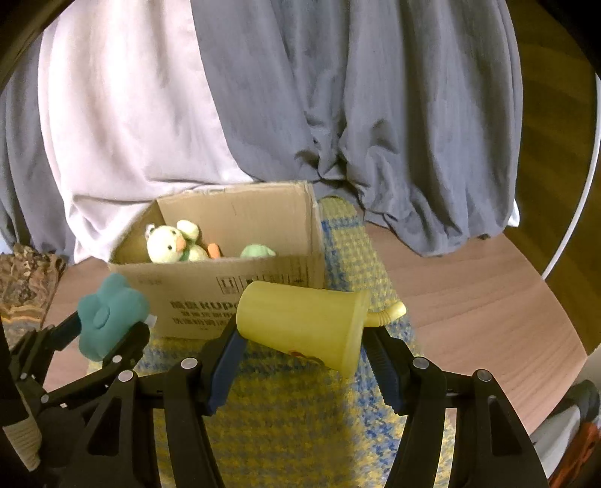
* **the duck toy seen at (167, 246) depth (from camera) (cm):** 26
* **the yellow cup seen at (301, 323) camera range (cm):** 9
* **closer to camera (the surface at (345, 172) vs the surface at (207, 92)):** surface at (207, 92)
* **the surface at (244, 95) z distance from camera (cm):** 34
* **the surface at (166, 208) camera depth (cm):** 30
* **less depth (the surface at (364, 383) vs the surface at (416, 361)):** surface at (416, 361)
